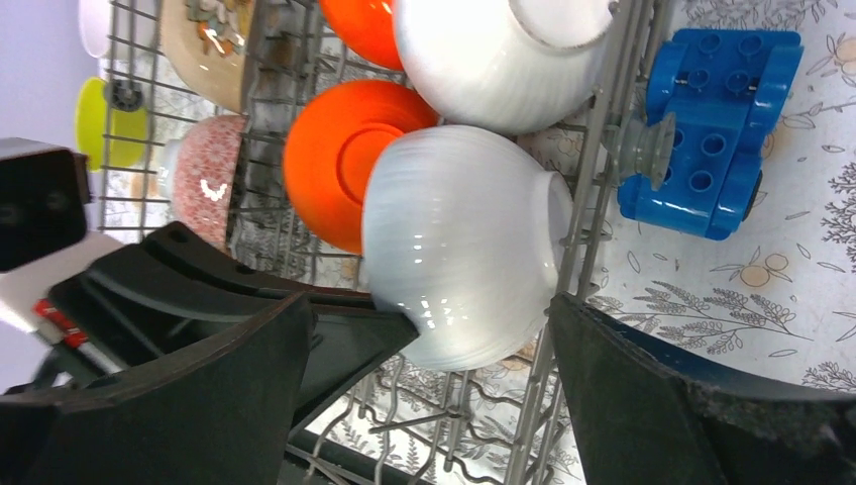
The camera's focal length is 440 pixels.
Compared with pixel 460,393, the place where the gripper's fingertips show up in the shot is higher.
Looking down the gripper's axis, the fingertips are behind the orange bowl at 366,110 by 0.130 metres.
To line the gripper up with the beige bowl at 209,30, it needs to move 0.156 metres left.
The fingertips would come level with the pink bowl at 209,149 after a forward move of 0.181 metres.
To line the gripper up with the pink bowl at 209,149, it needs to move 0.165 metres left.
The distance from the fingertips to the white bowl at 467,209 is 0.049 metres.
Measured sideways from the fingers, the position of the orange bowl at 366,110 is 0.035 metres left.
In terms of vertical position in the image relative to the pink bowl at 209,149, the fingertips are further down.
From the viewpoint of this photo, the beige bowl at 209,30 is 0.303 metres away.
